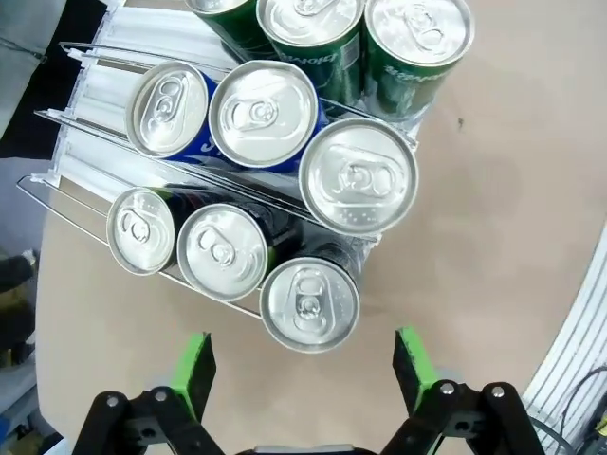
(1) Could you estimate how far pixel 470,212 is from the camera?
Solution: Around 272 mm.
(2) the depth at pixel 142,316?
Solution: Around 334 mm.
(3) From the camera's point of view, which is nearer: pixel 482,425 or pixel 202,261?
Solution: Pixel 482,425.
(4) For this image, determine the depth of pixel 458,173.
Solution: Around 270 mm.
